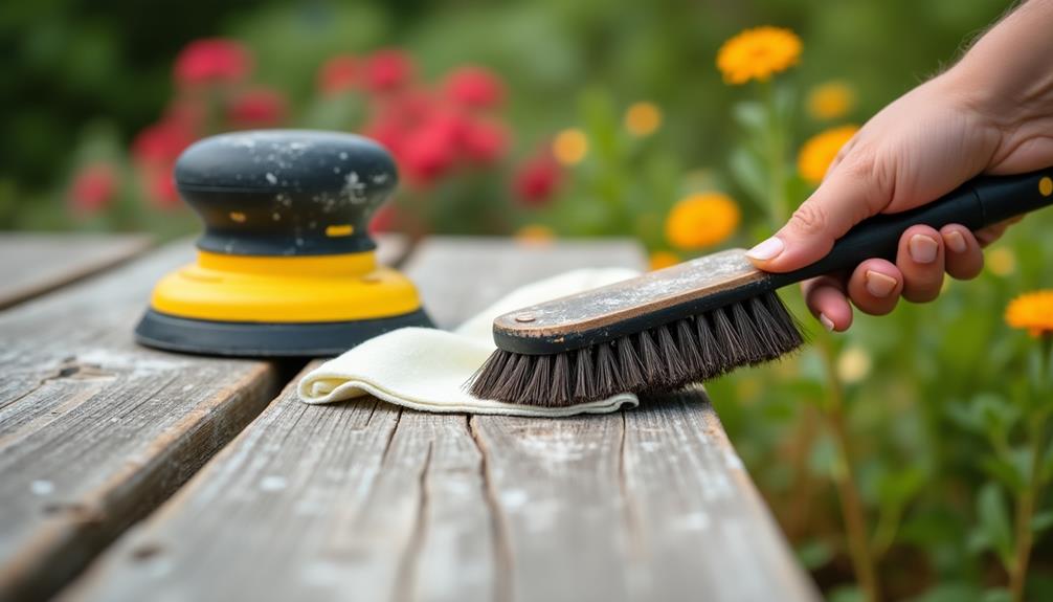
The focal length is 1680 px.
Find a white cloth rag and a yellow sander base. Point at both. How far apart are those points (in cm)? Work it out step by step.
White cloth rag: pixel (448, 360), depth ≈ 81.9 cm
Yellow sander base: pixel (277, 306), depth ≈ 87.9 cm
Offset across the image ≈ 9.6 cm
Depth offset = 87.9 − 81.9 = 6.0 cm
Total distance = √(offset across the image² + depth offset²) = √(9.6² + 6.0²) = 11.3 cm
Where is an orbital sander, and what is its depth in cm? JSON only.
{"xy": [283, 249], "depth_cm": 88.7}
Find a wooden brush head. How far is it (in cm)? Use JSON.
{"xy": [631, 306], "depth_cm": 77.5}
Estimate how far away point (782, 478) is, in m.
1.249
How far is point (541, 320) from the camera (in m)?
0.777
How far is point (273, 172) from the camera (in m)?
0.866
